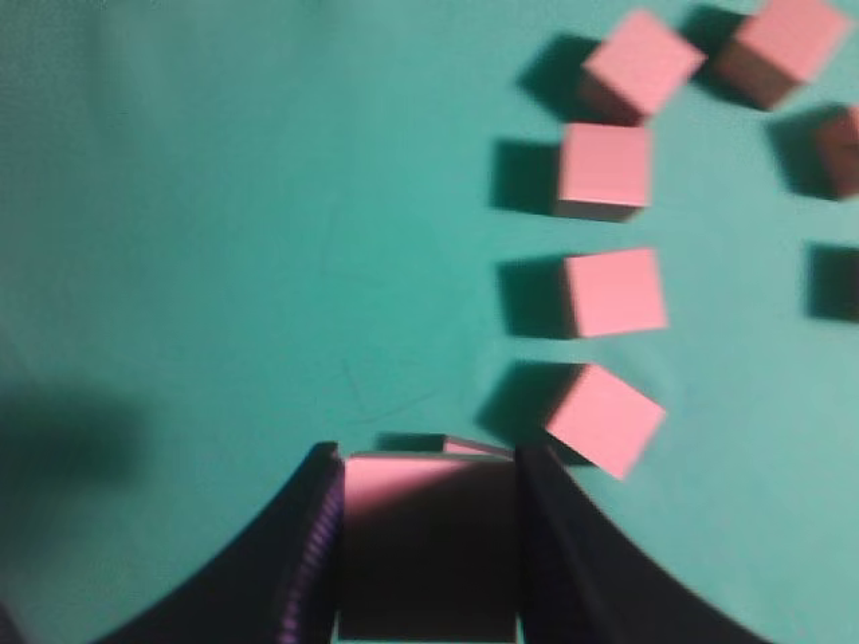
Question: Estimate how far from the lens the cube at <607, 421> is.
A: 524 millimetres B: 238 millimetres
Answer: B

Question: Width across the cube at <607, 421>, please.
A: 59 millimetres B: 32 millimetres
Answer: B

